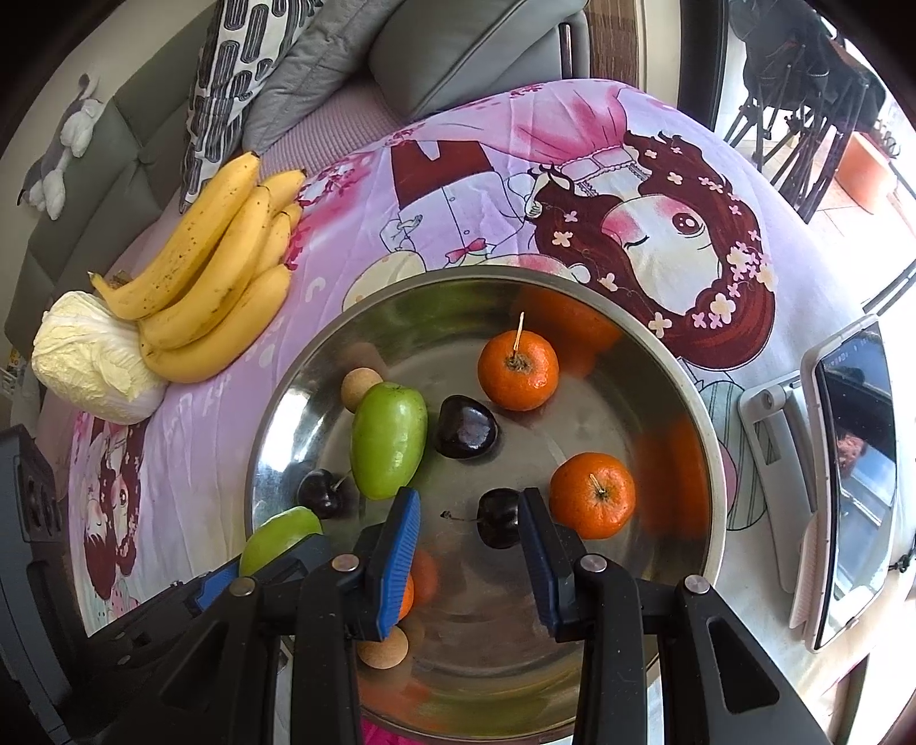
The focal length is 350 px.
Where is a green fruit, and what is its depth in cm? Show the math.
Pixel: (389, 423)
Endpoints: (382, 499), (394, 383)
Span in the image = sqrt((394 - 382)**2 + (499 - 383)**2) = 117 px
True span ~ 5.5 cm
Depth = focal length * true span / span in the image = 350 * 5.5 / 117 = 16.5 cm
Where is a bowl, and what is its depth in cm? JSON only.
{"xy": [481, 673], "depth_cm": 14.1}
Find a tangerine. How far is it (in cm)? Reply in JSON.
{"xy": [593, 490], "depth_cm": 12.9}
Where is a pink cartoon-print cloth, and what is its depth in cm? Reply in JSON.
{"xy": [589, 182], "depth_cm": 20.1}
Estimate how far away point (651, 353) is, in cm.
13.4
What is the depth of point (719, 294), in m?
0.155
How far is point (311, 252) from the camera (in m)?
0.260
